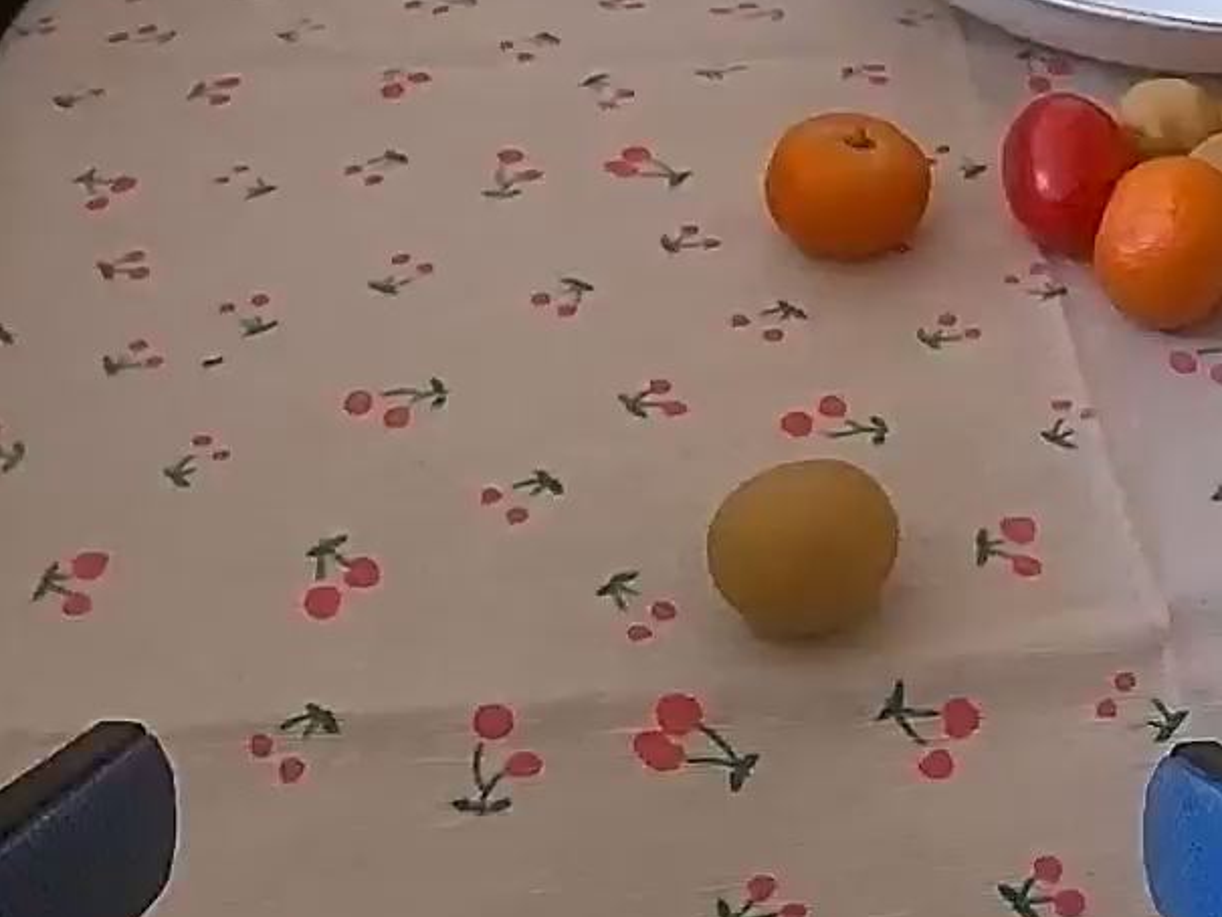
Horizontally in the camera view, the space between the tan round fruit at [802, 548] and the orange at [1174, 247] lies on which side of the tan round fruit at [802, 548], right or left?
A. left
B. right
B
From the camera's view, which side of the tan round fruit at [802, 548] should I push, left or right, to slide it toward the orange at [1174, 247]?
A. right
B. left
B
